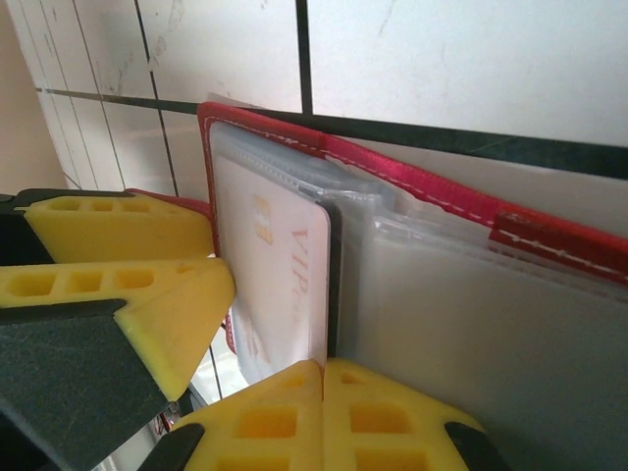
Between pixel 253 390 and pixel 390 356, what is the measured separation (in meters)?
0.03

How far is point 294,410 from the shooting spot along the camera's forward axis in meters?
0.07

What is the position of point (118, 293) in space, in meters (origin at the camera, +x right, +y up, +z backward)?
(-0.050, -0.014, -0.098)

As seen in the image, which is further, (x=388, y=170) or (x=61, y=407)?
(x=61, y=407)

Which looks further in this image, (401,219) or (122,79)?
(122,79)

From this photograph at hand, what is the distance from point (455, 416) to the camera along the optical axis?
6.5 centimetres

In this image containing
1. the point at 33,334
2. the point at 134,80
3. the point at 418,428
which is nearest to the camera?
the point at 418,428

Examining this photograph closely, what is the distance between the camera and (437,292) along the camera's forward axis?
6.6 centimetres

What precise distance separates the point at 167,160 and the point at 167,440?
5.46 inches

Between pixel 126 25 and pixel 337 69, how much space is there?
0.428ft

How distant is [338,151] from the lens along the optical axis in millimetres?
82

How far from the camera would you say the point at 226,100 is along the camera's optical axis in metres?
0.12

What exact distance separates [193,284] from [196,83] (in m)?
0.07

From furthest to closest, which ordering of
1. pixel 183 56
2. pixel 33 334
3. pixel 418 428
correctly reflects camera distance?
pixel 183 56
pixel 33 334
pixel 418 428

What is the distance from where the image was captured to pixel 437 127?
0.212 ft

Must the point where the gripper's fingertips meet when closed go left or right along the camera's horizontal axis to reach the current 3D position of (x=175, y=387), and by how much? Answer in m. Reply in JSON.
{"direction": "left", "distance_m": 0.041}

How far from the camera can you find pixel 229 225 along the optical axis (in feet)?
0.39

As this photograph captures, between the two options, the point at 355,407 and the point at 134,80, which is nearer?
the point at 355,407

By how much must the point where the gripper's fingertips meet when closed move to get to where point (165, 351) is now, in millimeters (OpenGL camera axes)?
(-42, 4, -10)

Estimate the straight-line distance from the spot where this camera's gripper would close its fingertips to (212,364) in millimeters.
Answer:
149

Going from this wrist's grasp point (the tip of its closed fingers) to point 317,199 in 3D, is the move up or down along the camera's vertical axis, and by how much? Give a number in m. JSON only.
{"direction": "up", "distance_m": 0.042}

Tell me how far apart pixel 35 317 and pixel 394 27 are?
95mm

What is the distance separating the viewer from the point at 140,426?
0.11 metres

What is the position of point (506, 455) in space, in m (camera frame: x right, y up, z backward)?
(0.034, -0.038, -0.067)

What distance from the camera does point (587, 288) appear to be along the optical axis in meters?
0.05

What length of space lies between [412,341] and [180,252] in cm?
10.6

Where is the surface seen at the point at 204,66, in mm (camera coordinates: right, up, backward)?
(-34, 54, -120)
